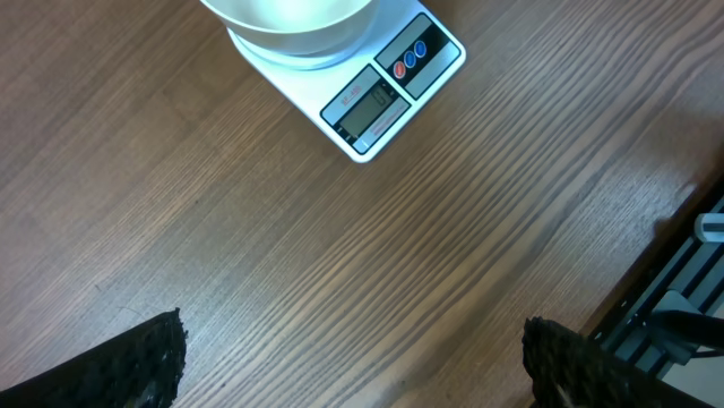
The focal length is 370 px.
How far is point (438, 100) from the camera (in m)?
0.356
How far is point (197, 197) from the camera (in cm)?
33.8
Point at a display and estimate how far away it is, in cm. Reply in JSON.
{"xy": [376, 102], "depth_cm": 33.3}
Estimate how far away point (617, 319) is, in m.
0.337
